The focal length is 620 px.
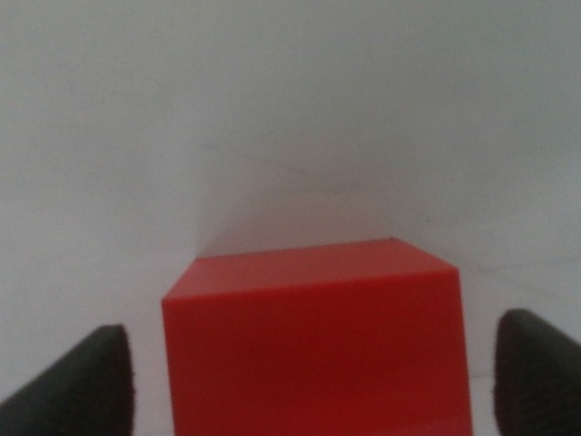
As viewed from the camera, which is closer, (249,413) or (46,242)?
(249,413)

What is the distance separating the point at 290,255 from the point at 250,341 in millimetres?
38

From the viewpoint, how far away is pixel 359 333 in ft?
0.37

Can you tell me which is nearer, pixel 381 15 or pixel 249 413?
pixel 249 413

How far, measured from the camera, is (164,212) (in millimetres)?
152

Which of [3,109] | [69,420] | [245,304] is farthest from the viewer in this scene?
[3,109]

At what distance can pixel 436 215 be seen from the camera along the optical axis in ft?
0.52

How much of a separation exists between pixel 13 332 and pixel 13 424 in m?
0.07

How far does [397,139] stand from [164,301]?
0.08 metres

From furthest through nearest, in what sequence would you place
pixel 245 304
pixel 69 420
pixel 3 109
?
pixel 3 109 → pixel 245 304 → pixel 69 420

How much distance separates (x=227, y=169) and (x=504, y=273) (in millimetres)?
75

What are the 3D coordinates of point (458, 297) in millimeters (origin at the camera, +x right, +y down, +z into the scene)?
(32, 15, 120)

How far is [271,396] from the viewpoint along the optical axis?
0.367 ft

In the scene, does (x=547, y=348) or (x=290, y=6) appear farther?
(x=290, y=6)

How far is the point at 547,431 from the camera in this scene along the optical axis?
0.307ft

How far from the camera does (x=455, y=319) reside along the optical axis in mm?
118

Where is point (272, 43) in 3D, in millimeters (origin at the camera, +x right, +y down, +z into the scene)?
(-4, -43, 153)

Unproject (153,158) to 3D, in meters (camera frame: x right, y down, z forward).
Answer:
(-0.033, -0.014, 0.151)

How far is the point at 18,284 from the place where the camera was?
15.0 cm

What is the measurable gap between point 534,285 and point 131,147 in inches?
4.23

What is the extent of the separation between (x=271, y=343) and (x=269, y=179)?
0.175 feet

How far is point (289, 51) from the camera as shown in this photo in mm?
154

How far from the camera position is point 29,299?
0.15m
